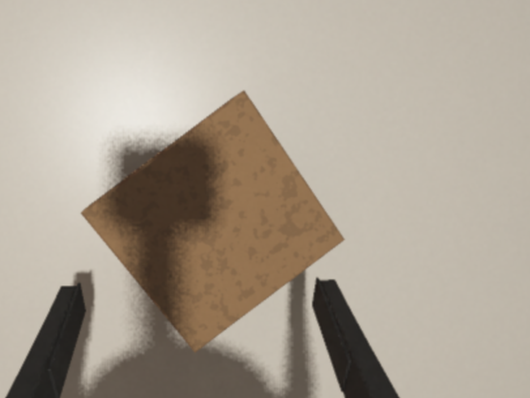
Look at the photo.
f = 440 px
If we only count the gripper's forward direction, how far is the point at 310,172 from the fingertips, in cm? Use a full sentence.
Ignoring sideways offset, the point at 310,172 is ahead of the fingertips along the tool axis by 4.4 centimetres.

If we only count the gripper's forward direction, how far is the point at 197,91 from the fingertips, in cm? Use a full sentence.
Ignoring sideways offset, the point at 197,91 is ahead of the fingertips along the tool axis by 5.1 centimetres.

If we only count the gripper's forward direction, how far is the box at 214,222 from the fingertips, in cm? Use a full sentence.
Ignoring sideways offset, the box at 214,222 is ahead of the fingertips along the tool axis by 1.3 centimetres.

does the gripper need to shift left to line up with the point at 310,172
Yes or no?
no

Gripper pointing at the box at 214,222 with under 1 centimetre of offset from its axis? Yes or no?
no

